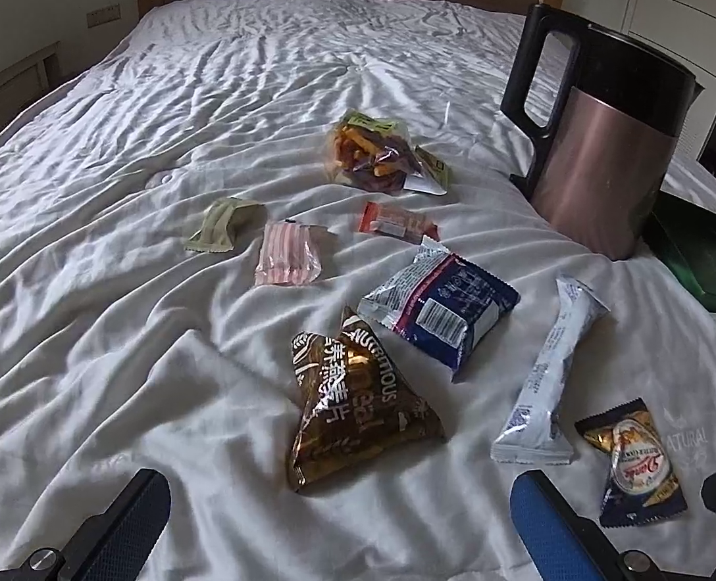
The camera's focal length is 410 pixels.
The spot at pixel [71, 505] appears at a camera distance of 5.8 in.
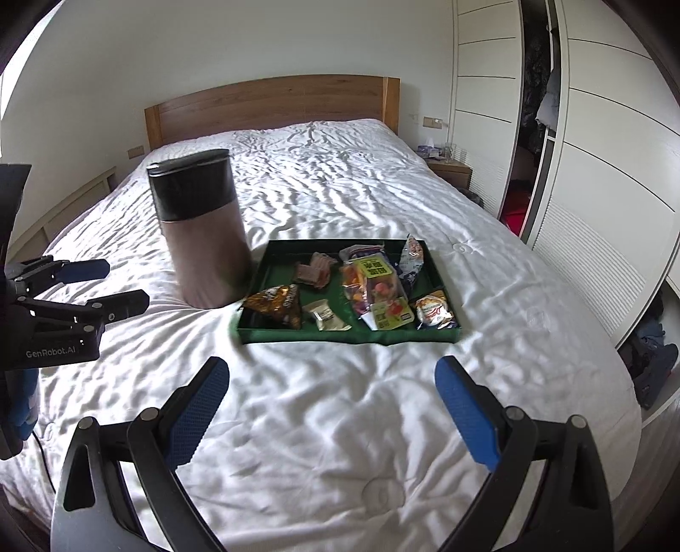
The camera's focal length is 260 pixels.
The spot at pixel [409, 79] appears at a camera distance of 56.3 in.
